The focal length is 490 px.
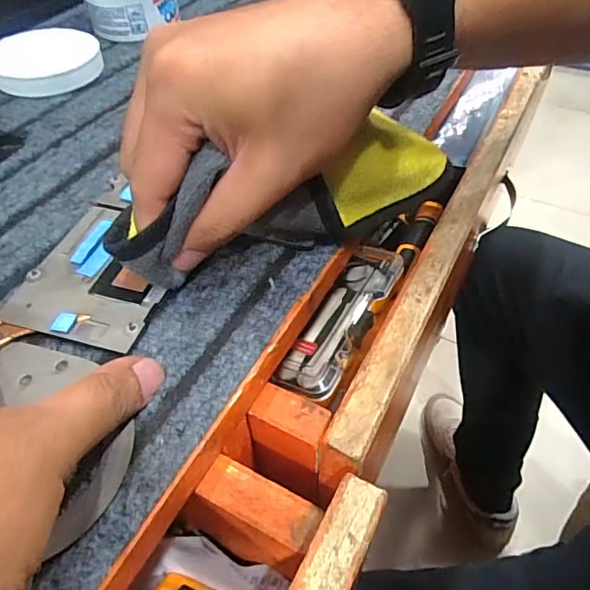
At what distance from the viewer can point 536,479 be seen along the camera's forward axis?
91.1cm

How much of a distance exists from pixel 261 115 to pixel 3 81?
0.890 ft

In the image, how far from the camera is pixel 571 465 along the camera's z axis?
90.0 centimetres

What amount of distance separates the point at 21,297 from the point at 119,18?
278 millimetres

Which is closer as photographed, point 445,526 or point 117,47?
point 117,47

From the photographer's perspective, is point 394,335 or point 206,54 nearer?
point 206,54

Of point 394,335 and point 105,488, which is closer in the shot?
point 105,488

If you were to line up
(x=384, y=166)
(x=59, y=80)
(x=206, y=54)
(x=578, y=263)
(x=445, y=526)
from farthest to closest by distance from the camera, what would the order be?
(x=445, y=526) > (x=578, y=263) > (x=59, y=80) > (x=384, y=166) > (x=206, y=54)

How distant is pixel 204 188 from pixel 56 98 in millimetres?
229

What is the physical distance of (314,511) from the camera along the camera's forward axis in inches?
7.56

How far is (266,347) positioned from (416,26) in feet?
0.465

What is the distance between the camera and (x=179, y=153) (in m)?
0.183

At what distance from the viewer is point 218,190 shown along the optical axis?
19.5cm

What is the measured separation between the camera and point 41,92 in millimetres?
353

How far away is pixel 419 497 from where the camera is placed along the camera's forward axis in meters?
0.910

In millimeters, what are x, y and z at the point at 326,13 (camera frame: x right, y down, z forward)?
(11, -101, 175)

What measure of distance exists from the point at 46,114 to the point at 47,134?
0.027m

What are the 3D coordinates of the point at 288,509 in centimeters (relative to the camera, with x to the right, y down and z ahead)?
(-0.2, 8.4, 19.3)

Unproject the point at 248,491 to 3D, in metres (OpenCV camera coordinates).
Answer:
(-0.018, 0.079, 0.198)

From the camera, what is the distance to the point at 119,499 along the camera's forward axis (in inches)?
6.83

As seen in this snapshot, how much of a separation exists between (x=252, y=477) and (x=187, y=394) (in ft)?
0.142

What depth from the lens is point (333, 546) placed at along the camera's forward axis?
16.4 cm

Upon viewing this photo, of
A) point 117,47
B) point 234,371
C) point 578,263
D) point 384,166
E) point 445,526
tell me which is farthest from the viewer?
point 445,526
